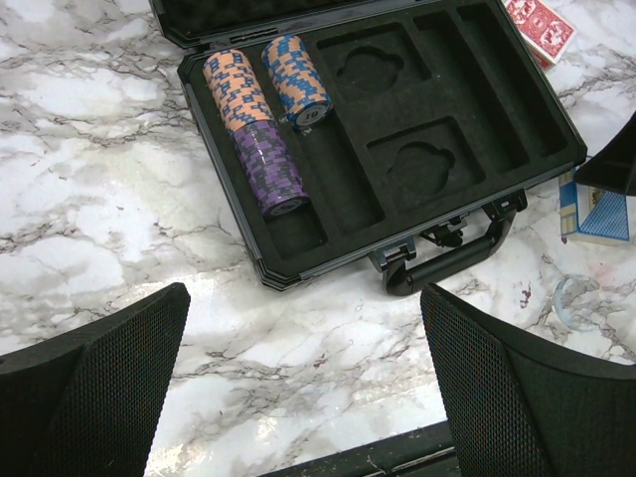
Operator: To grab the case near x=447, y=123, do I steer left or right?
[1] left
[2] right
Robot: 2
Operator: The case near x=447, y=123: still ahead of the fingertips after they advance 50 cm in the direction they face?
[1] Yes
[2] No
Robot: 2
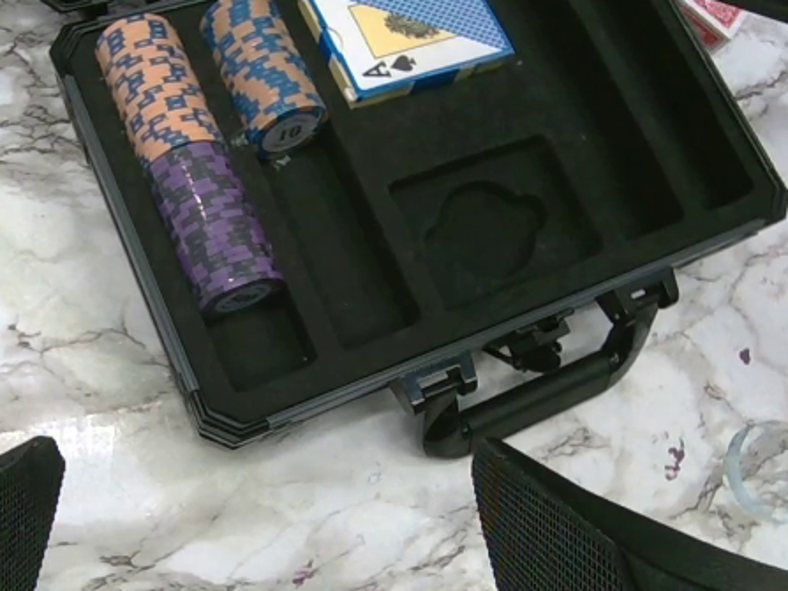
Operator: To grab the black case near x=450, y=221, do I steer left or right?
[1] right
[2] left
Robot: 1
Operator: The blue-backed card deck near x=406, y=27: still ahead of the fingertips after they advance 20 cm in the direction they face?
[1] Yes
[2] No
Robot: 1
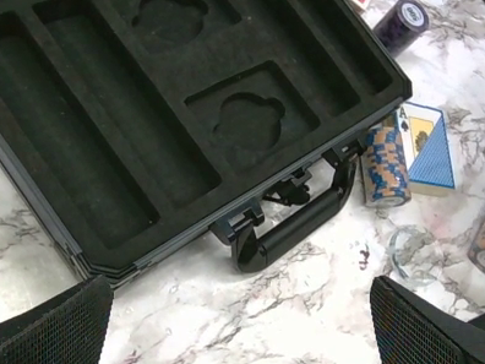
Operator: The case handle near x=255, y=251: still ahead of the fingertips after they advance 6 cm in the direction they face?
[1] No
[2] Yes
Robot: 2
